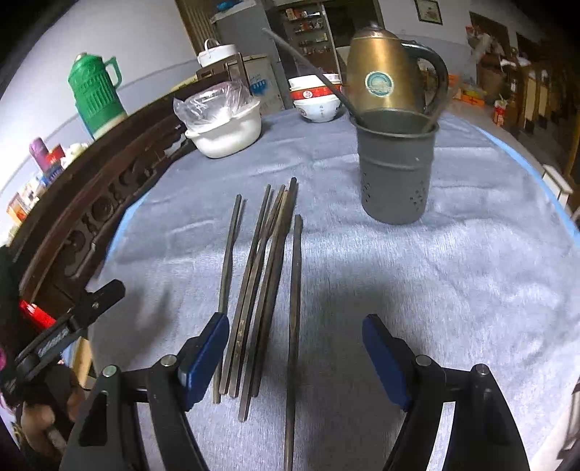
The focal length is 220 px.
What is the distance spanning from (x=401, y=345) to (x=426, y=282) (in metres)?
0.107

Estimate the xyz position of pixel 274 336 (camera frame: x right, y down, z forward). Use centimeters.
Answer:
(-1.5, 6.5, 16.8)

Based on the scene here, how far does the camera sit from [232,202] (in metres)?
0.301

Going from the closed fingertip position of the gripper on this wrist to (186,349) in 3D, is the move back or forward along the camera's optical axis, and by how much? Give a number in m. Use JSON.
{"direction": "back", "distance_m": 0.049}

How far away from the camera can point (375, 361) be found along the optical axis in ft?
0.293

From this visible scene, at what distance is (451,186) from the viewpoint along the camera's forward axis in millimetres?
223

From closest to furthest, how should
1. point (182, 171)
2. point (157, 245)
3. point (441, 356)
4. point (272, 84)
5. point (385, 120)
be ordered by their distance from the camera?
1. point (441, 356)
2. point (385, 120)
3. point (157, 245)
4. point (182, 171)
5. point (272, 84)

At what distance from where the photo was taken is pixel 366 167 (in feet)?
0.597

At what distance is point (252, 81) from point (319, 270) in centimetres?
201.6

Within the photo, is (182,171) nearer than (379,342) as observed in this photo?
No

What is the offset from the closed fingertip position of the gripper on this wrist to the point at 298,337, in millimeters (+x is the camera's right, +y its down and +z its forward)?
(3, 27, 34)

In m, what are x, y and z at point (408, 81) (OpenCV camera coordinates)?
(0.203, -0.307, 0.263)

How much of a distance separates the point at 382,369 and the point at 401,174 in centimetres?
15.1

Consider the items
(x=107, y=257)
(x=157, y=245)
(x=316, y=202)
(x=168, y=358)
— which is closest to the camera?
(x=168, y=358)

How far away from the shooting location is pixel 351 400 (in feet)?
0.410

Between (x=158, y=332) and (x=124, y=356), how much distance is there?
0.065 metres

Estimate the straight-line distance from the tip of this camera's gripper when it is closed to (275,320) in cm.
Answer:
5.3

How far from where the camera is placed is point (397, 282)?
17.1 cm

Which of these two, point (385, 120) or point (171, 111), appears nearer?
point (385, 120)

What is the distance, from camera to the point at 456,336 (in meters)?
0.128

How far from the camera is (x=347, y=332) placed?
0.157m

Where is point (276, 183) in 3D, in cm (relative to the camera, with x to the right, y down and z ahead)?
(-2.4, -10.3, 30.4)

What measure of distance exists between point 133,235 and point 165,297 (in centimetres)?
20.1

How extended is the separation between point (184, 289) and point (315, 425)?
187 millimetres

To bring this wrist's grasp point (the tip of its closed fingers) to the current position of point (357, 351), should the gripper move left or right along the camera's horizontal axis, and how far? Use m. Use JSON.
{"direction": "right", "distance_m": 0.045}

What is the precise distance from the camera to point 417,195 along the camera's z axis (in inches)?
6.97

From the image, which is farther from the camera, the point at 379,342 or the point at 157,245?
the point at 157,245
